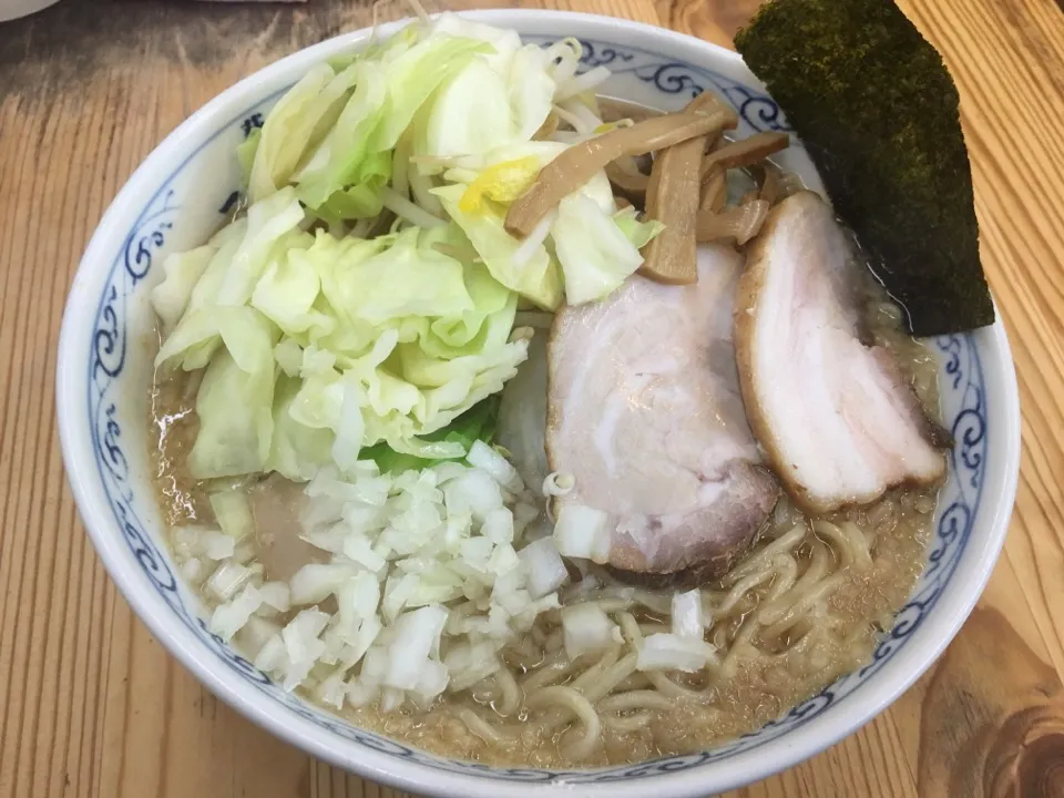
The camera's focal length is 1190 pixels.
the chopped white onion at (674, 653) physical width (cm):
0.7
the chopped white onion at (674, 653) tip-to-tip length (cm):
1.6
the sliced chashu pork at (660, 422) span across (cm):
4.4
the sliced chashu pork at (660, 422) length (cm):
6.8
